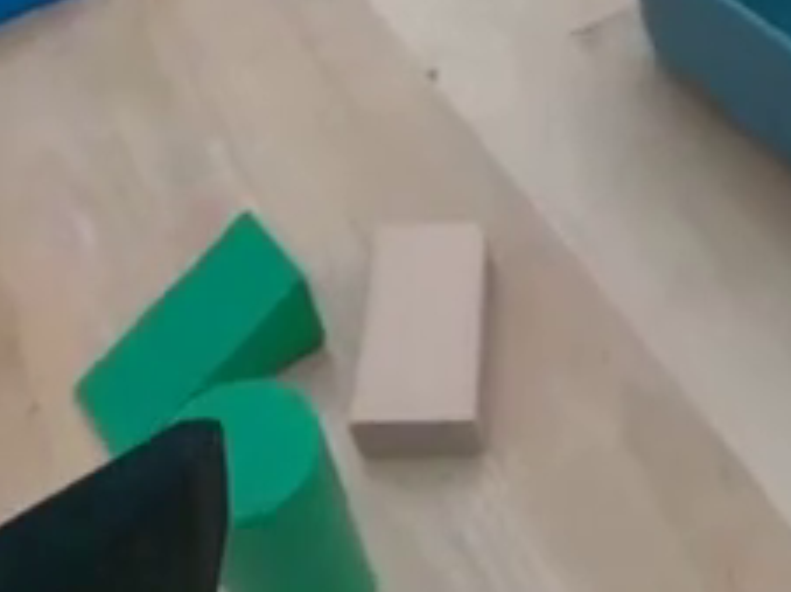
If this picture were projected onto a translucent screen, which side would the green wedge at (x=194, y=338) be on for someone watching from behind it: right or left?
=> right
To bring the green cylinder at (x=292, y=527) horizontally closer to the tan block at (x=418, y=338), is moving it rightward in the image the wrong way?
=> no
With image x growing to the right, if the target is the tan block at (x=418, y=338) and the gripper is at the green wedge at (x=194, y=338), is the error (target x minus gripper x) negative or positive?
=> positive
